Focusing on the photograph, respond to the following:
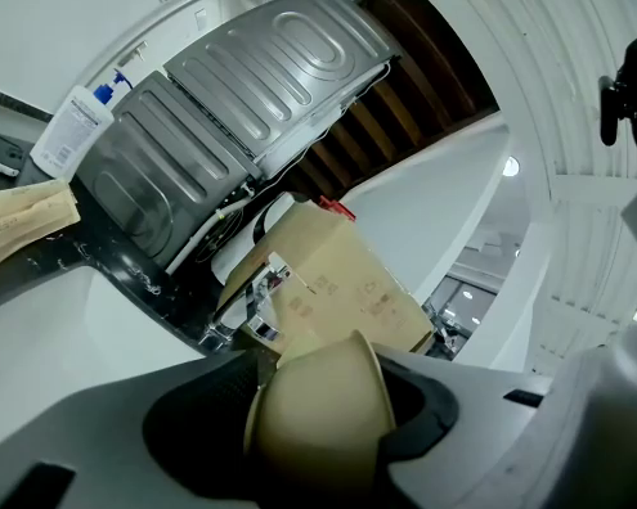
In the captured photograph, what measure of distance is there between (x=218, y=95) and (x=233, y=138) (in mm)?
149

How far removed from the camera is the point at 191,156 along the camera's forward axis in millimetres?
461

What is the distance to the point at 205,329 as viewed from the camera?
0.27m

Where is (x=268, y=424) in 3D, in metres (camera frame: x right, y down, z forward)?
(-0.025, 0.089, 0.081)

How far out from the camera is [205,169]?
1.591 feet

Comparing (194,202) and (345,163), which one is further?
(345,163)

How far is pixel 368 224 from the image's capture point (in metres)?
1.52

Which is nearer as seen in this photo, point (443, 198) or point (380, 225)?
point (443, 198)

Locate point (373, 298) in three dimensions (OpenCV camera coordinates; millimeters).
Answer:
(137, 111, 470)

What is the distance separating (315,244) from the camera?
403 mm

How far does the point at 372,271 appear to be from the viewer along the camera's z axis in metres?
0.45

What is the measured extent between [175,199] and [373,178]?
1.94m

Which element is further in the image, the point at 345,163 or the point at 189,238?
the point at 345,163

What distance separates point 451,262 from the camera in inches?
33.20

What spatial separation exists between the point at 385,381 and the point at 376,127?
75.04 inches

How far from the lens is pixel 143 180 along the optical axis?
42.6 cm

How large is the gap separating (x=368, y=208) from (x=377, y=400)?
69.49 inches
